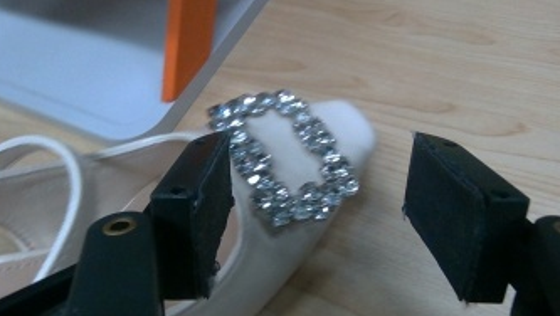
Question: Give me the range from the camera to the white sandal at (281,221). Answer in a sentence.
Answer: In camera coordinates, the white sandal at (281,221) has a depth of 0.12 metres.

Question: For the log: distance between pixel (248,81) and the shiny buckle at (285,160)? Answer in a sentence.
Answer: In the real scene, pixel (248,81) and the shiny buckle at (285,160) are separated by 0.09 metres, point to point.

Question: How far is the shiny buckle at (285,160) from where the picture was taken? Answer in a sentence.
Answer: Along the camera's viewing axis, the shiny buckle at (285,160) is 0.13 metres out.

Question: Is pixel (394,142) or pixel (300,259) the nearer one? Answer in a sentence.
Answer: Between pixel (394,142) and pixel (300,259), the one more in the foreground is pixel (300,259).

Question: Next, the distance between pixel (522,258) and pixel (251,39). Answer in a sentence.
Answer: The direct distance between pixel (522,258) and pixel (251,39) works out to 0.19 metres.

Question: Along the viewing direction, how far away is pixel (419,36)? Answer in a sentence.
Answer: From the lens, pixel (419,36) is about 0.22 metres away.

